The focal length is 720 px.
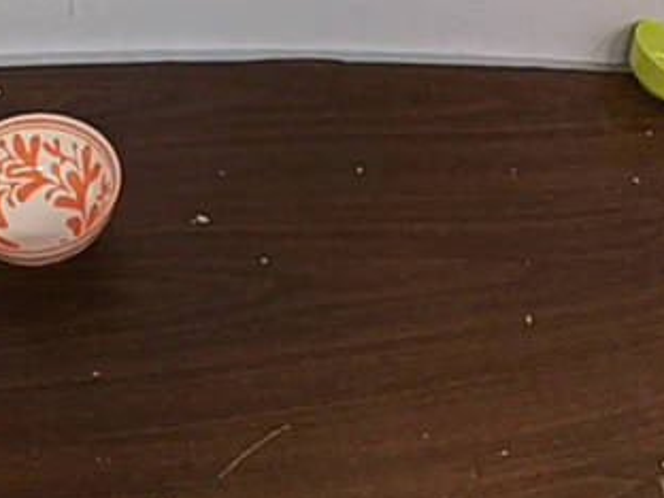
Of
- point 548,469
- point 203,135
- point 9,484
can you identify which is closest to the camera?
point 9,484

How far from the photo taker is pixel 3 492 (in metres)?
0.37

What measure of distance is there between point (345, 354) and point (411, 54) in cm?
35.1

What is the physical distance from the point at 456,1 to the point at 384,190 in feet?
0.76

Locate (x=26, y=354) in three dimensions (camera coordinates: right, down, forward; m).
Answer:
(-0.191, 0.068, 0.421)

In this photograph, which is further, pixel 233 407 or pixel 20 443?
pixel 233 407

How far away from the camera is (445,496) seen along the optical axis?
426 mm

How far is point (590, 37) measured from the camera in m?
0.74

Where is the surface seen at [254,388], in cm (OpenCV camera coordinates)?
(-4.9, 8.8, 44.4)

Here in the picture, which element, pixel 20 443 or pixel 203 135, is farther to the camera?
pixel 203 135

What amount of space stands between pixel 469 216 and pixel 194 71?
0.27 m

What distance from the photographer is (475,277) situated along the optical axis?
53.3 cm

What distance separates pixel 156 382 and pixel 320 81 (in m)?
0.32

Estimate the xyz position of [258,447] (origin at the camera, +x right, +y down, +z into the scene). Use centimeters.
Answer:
(-4.5, 12.0, 42.2)

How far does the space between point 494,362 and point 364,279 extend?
0.11m

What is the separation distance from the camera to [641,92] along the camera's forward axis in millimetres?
742

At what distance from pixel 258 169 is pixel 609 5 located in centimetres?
44.1

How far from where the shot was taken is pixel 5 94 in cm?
54.1

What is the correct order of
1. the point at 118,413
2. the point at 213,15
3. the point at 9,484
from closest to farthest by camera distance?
1. the point at 9,484
2. the point at 118,413
3. the point at 213,15

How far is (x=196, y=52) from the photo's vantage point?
64.0 centimetres

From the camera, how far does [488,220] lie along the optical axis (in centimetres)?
57.2

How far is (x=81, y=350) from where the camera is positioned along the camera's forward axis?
432 millimetres
